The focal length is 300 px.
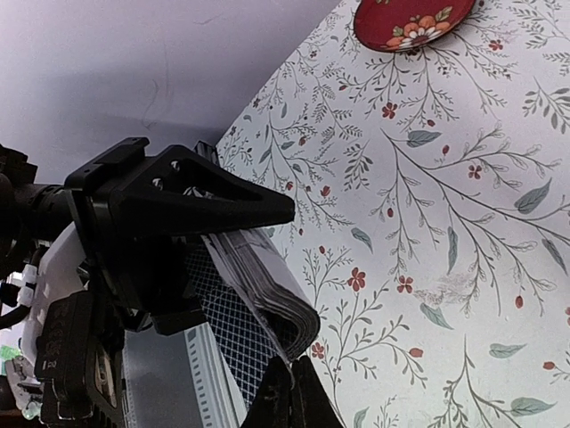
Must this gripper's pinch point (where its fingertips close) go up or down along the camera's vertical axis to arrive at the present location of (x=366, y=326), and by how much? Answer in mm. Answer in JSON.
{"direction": "down", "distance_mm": 42}

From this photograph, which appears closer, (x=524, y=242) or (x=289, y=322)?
(x=289, y=322)

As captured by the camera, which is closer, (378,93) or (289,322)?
(289,322)

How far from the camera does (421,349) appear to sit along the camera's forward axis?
0.639 feet

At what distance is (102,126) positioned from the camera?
48.7cm

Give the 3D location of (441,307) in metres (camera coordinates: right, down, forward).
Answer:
(0.112, 0.069, 0.195)

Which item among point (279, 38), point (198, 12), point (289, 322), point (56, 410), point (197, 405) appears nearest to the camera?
point (56, 410)

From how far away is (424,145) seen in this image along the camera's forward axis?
9.38 inches

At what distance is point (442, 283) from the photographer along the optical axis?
0.654 feet

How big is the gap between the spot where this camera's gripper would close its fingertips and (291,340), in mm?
19

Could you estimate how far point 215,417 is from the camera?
1.096 feet

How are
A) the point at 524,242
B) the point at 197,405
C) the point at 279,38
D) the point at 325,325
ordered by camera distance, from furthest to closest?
the point at 279,38
the point at 197,405
the point at 325,325
the point at 524,242

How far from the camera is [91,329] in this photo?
8.5 centimetres

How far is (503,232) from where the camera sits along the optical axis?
17.5 cm

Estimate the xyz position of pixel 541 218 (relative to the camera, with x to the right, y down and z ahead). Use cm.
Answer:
(17.2, 0.4, 15.6)

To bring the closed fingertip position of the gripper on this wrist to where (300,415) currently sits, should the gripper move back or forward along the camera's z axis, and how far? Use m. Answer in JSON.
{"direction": "back", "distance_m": 0.029}

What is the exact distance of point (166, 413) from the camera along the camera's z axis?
0.429 meters

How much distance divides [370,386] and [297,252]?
0.153 metres

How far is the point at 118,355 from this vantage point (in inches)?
4.15

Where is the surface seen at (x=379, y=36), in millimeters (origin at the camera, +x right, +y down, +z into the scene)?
(104, -197, 291)

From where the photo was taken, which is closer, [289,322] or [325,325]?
[289,322]

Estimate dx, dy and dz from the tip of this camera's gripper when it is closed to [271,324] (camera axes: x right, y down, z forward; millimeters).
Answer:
(-7, -11, 14)

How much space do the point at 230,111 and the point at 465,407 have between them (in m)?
0.569

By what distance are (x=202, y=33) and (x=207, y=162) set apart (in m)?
0.390

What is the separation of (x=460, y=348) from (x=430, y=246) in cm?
8.0

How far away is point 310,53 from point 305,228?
25.7 centimetres

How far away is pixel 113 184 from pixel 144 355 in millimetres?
577
